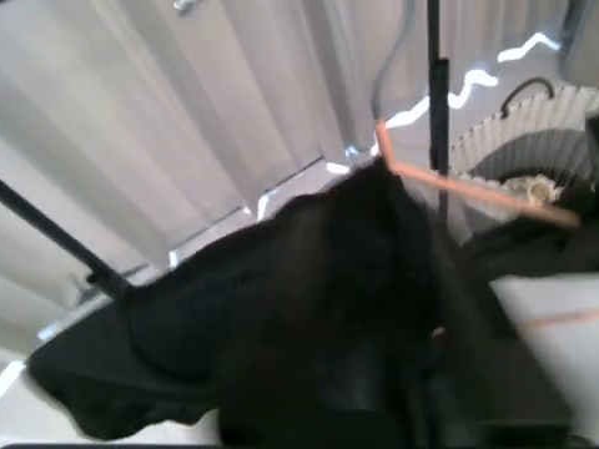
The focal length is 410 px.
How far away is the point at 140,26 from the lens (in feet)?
3.453

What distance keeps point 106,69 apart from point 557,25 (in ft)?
6.037

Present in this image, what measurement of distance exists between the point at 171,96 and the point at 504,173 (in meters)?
1.026

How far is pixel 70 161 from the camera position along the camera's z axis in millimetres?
1205

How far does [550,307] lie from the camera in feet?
3.655

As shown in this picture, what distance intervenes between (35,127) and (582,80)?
6.257ft

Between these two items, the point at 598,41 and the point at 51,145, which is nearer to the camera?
the point at 51,145

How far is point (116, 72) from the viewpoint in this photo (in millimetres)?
1107

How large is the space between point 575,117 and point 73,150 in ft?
4.558

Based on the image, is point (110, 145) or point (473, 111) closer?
point (110, 145)

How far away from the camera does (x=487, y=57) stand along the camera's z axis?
5.503ft

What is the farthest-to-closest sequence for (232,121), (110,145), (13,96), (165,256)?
1. (165,256)
2. (232,121)
3. (110,145)
4. (13,96)

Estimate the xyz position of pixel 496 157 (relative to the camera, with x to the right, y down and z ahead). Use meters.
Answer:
(0.570, -0.193, 1.132)

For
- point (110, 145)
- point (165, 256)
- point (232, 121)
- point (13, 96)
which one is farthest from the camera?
point (165, 256)

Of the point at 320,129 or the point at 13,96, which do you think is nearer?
the point at 13,96

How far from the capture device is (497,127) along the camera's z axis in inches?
40.70

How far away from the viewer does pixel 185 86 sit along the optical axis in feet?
3.987

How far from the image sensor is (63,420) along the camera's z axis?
1.345 meters

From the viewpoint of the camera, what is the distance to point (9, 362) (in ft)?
4.877

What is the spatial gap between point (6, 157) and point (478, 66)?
1.734 metres

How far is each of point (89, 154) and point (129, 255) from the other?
42.2 centimetres

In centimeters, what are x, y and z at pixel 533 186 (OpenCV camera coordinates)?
(47.8, -7.8, 79.0)

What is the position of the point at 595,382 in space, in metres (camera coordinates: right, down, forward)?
(0.773, 0.413, 0.987)
